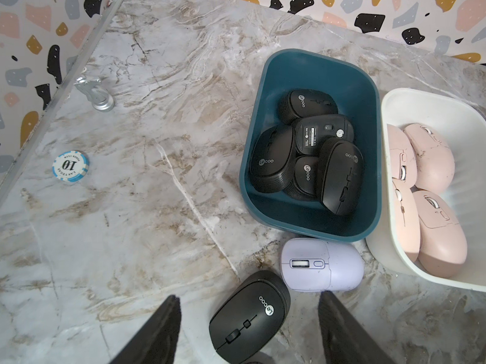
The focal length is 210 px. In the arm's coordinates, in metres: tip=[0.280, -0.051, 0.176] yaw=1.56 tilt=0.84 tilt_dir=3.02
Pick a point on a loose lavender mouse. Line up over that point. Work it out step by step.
Loose lavender mouse: pixel (321, 264)
Going straight down, the gripper lands at: (228, 284)
Gap right in the picture ≈ 0.103 m
Gap up in the picture ≈ 0.022 m
Picture right, in the arm's axes = (cos(yaw), sin(yaw)) = (cos(1.56), sin(1.56)) = (0.011, 1.000)
Picture up, in the arm's axes = (-sin(yaw), cos(yaw)) = (-1.000, 0.011)
Move = gap right · picture right + gap up · picture up = 0.103 · (0.011, 1.000) + 0.022 · (-1.000, 0.011) = (-0.021, 0.103) m
Target = tip + move = (0.280, -0.051) + (-0.021, 0.103) = (0.259, 0.052) m
Distance to move = √((-0.021)² + 0.103²) = 0.105 m
Lined up before moving (within 0.02 m)? 0.105 ≥ 0.02, so no
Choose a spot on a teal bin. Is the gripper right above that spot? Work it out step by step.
Teal bin: pixel (261, 92)
Going straight down, the gripper lands at: (228, 284)
Gap right in the picture ≈ 0.032 m
Gap up in the picture ≈ 0.215 m
Picture right, in the arm's axes = (cos(yaw), sin(yaw)) = (cos(1.56), sin(1.56)) = (0.011, 1.000)
Picture up, in the arm's axes = (-sin(yaw), cos(yaw)) = (-1.000, 0.011)
Move = gap right · picture right + gap up · picture up = 0.032 · (0.011, 1.000) + 0.215 · (-1.000, 0.011) = (-0.215, 0.034) m
Target = tip + move = (0.280, -0.051) + (-0.215, 0.034) = (0.065, -0.017) m
Distance to move = √((-0.215)² + 0.034²) = 0.218 m
Lined up (within 0.02 m)? 0.218 ≥ 0.02, so no
